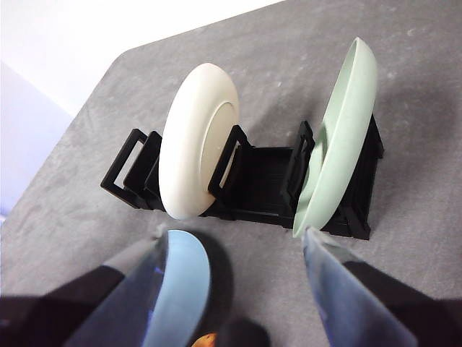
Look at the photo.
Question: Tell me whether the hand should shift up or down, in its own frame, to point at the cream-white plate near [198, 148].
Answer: down

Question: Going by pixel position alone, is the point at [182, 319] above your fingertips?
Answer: no

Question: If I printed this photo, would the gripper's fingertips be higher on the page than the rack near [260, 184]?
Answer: no

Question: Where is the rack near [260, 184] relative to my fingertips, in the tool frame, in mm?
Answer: right by 34 mm / down by 111 mm / forward by 309 mm

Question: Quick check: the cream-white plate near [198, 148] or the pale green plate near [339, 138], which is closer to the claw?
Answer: the pale green plate

